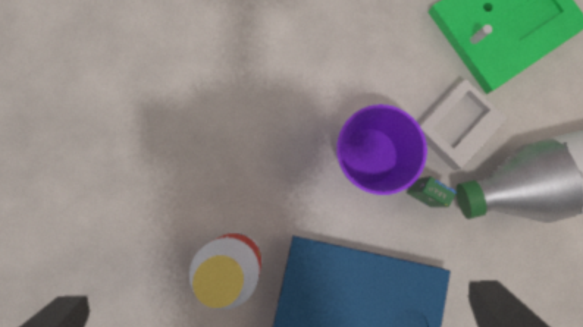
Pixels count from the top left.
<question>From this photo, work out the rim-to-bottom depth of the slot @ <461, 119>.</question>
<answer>0.013 m</answer>
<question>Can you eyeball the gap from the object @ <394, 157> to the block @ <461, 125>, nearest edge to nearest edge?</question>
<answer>0.017 m</answer>
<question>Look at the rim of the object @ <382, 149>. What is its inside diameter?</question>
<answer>0.065 m</answer>
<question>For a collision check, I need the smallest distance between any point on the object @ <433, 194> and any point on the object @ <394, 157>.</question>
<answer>0.011 m</answer>
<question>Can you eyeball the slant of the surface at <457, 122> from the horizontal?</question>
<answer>0°</answer>
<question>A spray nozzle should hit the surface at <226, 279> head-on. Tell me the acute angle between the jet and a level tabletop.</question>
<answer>90°</answer>
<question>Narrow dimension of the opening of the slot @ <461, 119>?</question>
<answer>0.025 m</answer>
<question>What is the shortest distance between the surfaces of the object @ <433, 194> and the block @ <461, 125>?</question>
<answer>0.025 m</answer>
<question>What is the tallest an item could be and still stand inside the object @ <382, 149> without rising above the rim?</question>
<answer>0.060 m</answer>
